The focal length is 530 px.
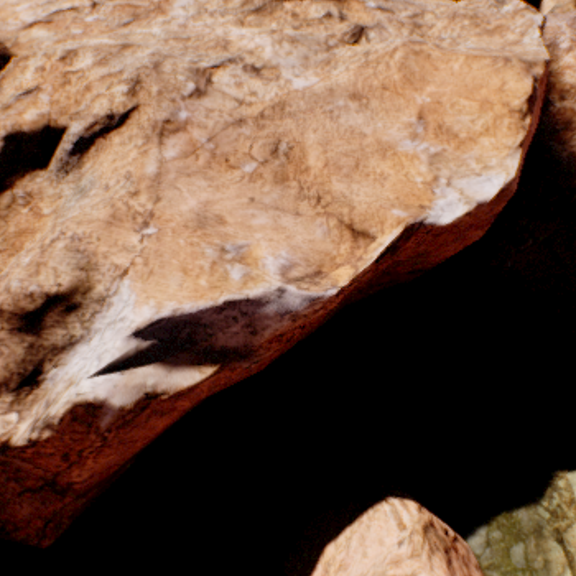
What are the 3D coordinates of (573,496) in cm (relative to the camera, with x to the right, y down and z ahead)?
(1084, 792, 1926)

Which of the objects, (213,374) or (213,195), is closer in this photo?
(213,374)

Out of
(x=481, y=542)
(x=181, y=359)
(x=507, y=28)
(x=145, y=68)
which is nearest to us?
(x=181, y=359)

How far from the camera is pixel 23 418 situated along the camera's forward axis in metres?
13.7

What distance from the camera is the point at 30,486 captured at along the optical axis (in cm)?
1444

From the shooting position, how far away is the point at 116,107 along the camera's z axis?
21.1m

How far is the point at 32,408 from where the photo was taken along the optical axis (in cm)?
1379

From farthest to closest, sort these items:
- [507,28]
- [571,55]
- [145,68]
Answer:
[571,55], [507,28], [145,68]

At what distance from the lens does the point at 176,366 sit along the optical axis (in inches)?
554

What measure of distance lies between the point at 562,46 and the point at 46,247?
120ft

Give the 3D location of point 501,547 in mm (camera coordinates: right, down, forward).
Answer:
(7321, 8917, 17416)

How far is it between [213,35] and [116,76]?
28.7 ft

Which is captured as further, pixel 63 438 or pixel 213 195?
pixel 213 195

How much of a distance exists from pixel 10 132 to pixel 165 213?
8692mm

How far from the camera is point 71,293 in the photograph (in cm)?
1494

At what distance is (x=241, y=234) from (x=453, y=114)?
1082 centimetres

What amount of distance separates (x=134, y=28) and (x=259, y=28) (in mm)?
7181

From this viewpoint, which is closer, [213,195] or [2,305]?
[2,305]

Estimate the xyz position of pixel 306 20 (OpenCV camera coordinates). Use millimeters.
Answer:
(1132, -15215, 30907)

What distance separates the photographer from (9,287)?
14.9 metres

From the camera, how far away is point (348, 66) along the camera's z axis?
2470 centimetres

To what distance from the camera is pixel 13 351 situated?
14342 mm

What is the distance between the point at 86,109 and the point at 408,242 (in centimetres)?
1368
